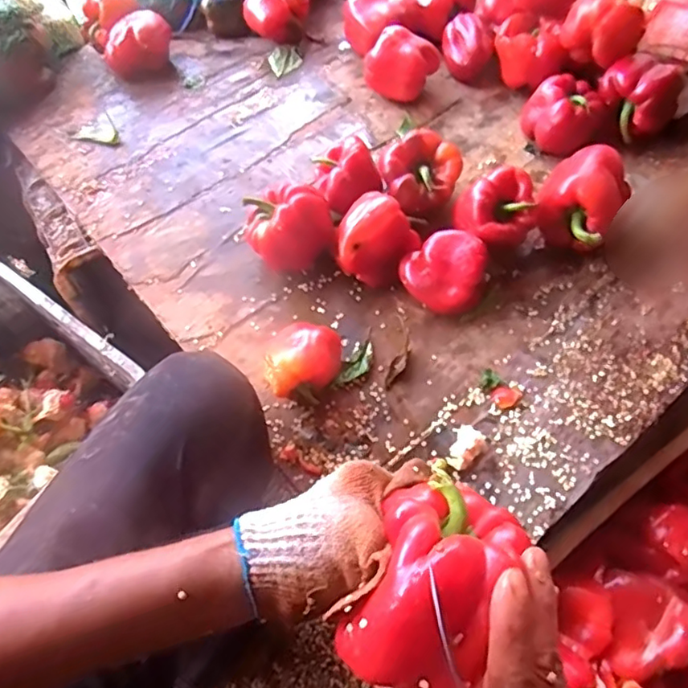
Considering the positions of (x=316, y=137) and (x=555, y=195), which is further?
(x=316, y=137)

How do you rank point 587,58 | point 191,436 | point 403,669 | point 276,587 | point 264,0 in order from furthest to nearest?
point 264,0
point 587,58
point 191,436
point 276,587
point 403,669

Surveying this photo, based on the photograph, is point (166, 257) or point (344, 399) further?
point (166, 257)

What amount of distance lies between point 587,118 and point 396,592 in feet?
2.23

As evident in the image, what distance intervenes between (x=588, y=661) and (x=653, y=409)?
255 mm

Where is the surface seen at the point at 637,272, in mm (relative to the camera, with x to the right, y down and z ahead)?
(350, -86, 675)

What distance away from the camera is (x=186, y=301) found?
66.8 centimetres

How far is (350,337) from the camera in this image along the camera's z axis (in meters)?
0.63

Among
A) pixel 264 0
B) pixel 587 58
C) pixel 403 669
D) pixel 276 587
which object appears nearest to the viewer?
pixel 403 669

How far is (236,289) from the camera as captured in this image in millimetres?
670

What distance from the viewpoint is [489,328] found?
2.082ft

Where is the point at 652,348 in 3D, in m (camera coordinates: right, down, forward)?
(0.341, 0.005, 0.628)

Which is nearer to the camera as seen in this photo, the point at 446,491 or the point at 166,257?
the point at 446,491

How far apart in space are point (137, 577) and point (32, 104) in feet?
2.78

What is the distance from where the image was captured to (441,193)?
0.68m

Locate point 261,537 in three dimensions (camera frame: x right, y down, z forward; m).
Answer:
(-0.046, 0.108, 0.317)

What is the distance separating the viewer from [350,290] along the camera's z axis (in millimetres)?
667

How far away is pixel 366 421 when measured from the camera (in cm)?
58.8

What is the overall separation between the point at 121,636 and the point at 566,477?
1.376ft

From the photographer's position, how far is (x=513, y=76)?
804 mm

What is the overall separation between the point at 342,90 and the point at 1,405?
0.66 meters

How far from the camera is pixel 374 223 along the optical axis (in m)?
0.62

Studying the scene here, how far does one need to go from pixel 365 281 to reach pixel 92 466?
1.154 feet
